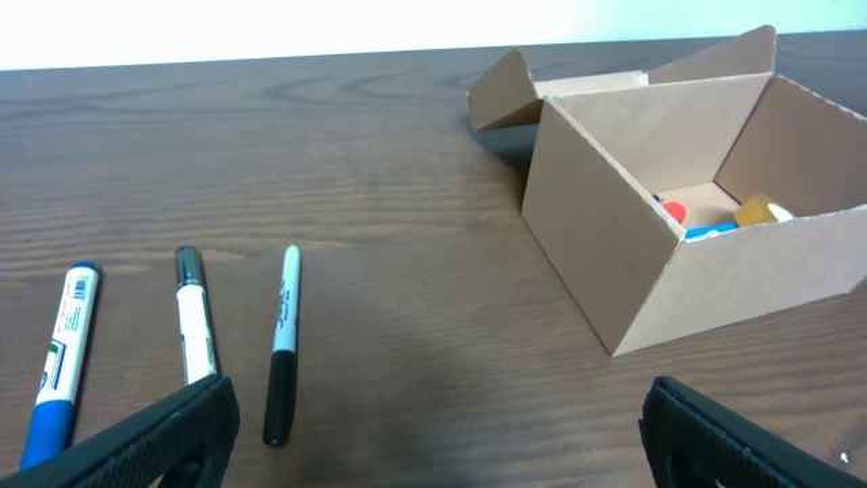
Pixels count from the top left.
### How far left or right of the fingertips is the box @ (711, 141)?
22.1 centimetres right

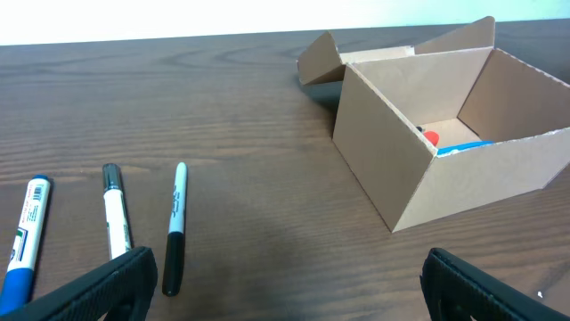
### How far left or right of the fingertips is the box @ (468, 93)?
22.9 centimetres right

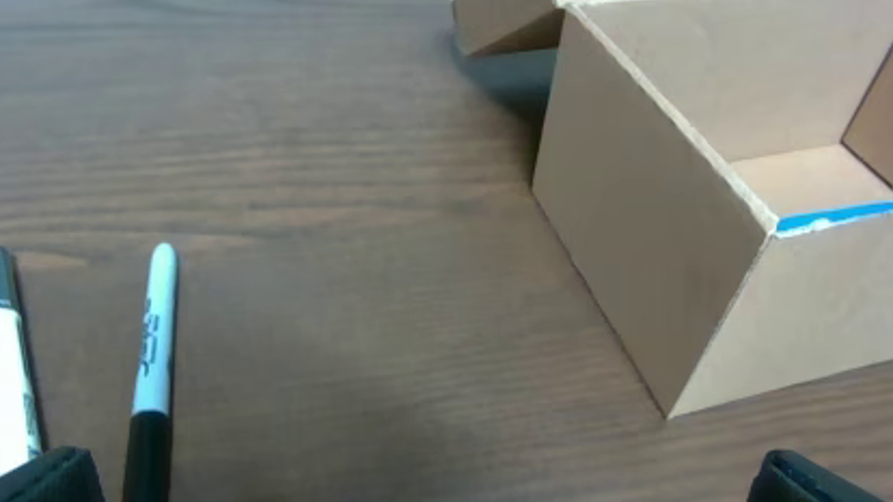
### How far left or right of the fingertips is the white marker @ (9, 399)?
14.0 centimetres left

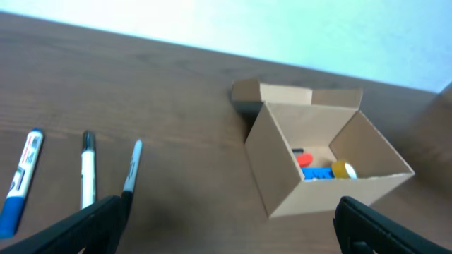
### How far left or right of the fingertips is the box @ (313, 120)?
15.0 centimetres right

